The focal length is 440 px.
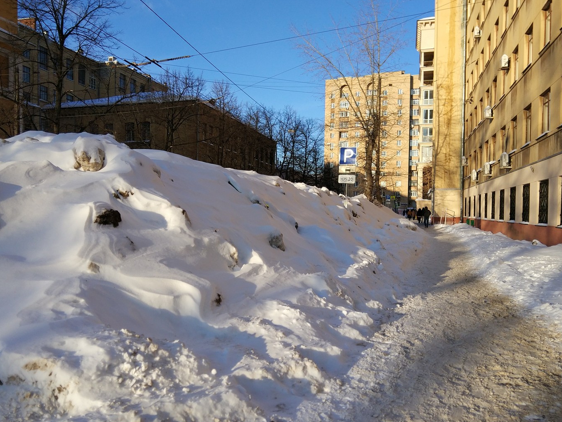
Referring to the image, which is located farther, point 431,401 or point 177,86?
point 177,86

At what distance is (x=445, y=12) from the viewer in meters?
38.4

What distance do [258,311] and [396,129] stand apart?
78.0 metres

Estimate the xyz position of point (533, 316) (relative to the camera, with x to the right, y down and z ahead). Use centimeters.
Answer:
(332, 138, 596)

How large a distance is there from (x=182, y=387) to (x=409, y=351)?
8.14 feet

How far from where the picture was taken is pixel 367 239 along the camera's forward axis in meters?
12.3

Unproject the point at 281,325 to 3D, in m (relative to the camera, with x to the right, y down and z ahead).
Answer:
(0.01, 1.15, 4.46)

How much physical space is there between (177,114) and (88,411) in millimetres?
29852

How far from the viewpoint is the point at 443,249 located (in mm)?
15272

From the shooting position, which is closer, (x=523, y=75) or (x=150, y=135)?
(x=523, y=75)

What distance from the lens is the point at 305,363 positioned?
3.69 metres

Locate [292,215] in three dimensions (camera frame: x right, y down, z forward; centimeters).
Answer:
(25, 9, 999)

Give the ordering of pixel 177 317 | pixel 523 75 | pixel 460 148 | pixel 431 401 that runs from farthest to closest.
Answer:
1. pixel 460 148
2. pixel 523 75
3. pixel 177 317
4. pixel 431 401

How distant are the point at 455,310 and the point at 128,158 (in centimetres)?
512

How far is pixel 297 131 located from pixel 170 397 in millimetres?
43627

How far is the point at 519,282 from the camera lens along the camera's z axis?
8073 mm

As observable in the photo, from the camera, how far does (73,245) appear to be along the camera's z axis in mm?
4351

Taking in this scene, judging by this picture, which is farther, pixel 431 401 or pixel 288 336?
pixel 288 336

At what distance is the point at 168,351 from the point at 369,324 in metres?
2.63

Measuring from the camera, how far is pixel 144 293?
414cm

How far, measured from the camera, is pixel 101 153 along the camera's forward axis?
20.6ft

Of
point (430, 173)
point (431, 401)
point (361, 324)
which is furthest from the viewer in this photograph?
point (430, 173)

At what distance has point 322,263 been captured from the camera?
7197 mm
